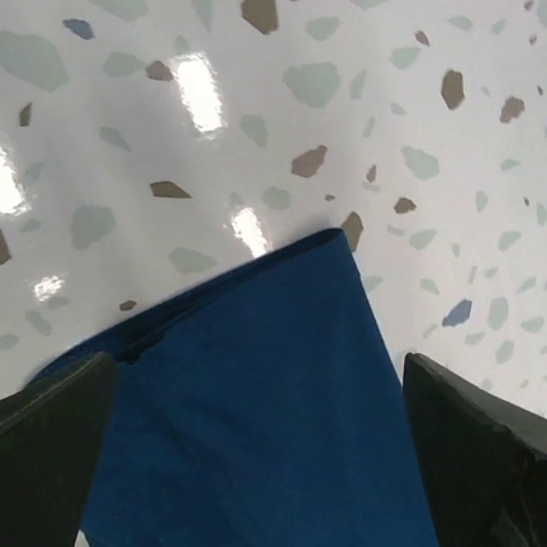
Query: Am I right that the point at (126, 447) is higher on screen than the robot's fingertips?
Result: No.
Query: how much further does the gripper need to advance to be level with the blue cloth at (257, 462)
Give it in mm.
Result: Still 23 millimetres.
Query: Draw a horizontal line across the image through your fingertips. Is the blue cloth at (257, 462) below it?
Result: Yes.
